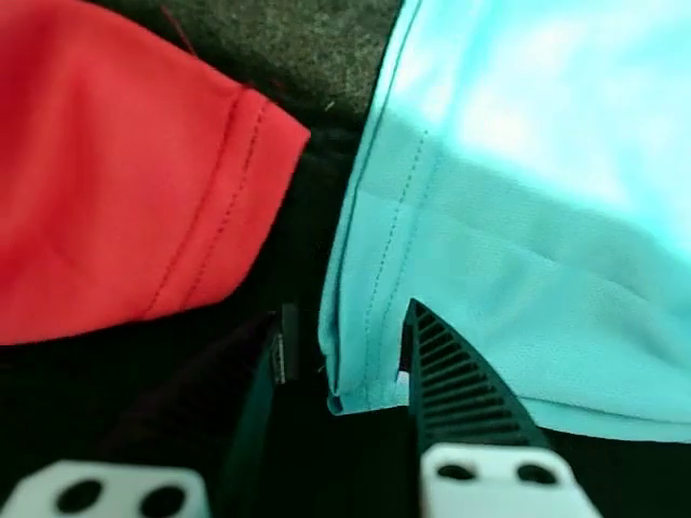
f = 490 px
Judging by depth only, is the spot at (x=547, y=300) nearer to the viewer than the spot at (x=145, y=203)?
Answer: Nope.
In three-dimensional space, how far apart are the spot at (x=547, y=300) and the spot at (x=326, y=319), in m?
Answer: I get 0.071 m.
Estimate the distance that separates the spot at (x=313, y=161) and the spot at (x=583, y=472). Measure in m.
Answer: Around 0.146 m, point to point.
How far are the spot at (x=352, y=471) and the spot at (x=640, y=482) from each other, in m?
Answer: 0.107 m or so.
Guess how far the spot at (x=326, y=319) is from the lens. Measure in m.
Answer: About 0.134 m from the camera.
Tell me how far into the scene the spot at (x=352, y=471) sits, measured from the camera. Measure in m.
Answer: Roughly 0.168 m from the viewpoint.
Looking at this photo, what's the depth of the spot at (x=640, y=482), in m?
Answer: It's roughly 0.179 m from the lens.
